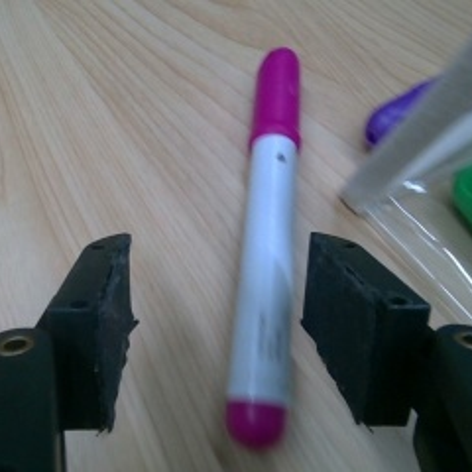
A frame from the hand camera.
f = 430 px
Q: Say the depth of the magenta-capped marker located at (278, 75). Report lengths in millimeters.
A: 155 mm
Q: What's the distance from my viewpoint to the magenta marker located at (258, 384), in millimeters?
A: 105 mm
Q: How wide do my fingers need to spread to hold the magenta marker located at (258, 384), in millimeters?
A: 14 mm
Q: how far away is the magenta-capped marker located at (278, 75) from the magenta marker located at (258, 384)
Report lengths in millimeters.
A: 109 mm
